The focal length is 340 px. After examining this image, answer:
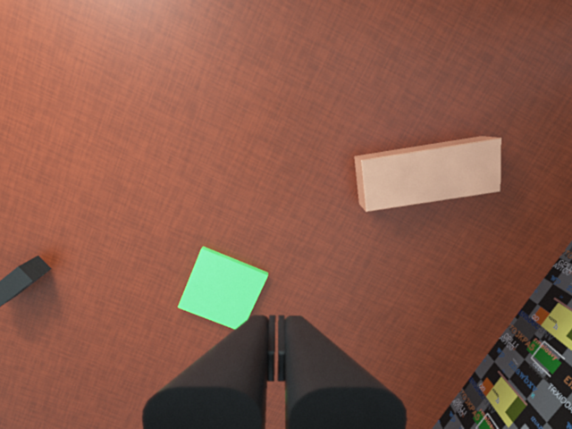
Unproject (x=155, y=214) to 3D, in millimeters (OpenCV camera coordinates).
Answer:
(-152, 1, 397)

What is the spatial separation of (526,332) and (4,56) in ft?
2.72

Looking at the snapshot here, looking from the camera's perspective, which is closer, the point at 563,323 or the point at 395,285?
the point at 395,285

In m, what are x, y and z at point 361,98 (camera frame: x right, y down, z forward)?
(0.080, -0.123, 0.363)

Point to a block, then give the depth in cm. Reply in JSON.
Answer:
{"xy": [429, 172], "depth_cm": 34.7}

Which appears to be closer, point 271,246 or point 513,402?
point 271,246

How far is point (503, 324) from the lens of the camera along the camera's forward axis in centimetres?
43.7

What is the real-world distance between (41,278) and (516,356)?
2.412 feet

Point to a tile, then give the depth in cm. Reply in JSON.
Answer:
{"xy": [222, 289], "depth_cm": 41.4}

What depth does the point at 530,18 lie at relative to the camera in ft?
1.12

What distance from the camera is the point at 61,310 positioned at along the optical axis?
43.0 centimetres

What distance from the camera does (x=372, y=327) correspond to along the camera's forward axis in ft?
1.44

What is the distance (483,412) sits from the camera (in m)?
0.60

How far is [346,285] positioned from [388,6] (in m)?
0.31

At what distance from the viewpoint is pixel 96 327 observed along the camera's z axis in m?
0.44

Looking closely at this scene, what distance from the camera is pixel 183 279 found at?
1.374ft

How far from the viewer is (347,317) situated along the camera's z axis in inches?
17.08

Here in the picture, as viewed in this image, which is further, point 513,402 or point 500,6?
point 513,402

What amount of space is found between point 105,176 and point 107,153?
0.03 meters
